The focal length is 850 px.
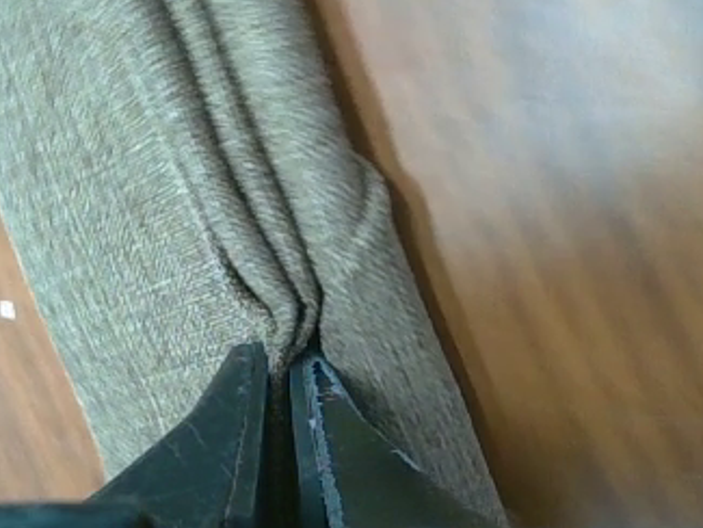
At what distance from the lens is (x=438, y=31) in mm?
121

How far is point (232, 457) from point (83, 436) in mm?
133

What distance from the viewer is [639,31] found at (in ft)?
0.346

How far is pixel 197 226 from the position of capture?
14.9 centimetres

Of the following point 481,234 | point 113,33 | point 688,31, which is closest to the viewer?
point 688,31

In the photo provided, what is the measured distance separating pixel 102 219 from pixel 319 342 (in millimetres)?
54

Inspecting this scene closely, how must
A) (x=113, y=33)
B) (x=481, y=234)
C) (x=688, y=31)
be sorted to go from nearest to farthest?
(x=688, y=31), (x=481, y=234), (x=113, y=33)

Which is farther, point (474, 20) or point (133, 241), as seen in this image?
point (133, 241)

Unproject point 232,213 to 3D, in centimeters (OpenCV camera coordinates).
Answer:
(-2.0, -0.9, 14.3)

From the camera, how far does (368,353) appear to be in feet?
0.461

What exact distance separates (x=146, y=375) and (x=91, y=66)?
63 mm

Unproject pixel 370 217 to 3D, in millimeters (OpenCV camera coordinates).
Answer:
(3, -7, 135)

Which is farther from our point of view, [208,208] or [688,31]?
[208,208]

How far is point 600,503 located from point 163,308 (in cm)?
8.5

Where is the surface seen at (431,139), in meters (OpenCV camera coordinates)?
(0.012, -0.018, 0.127)

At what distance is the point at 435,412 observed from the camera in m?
0.138

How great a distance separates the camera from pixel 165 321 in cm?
16.4

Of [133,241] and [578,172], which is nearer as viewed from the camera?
[578,172]

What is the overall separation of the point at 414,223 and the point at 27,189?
3.67 inches

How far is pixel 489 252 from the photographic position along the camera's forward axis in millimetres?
127

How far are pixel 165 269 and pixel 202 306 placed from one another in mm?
11

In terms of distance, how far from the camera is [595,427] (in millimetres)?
126

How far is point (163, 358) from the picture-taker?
168 millimetres
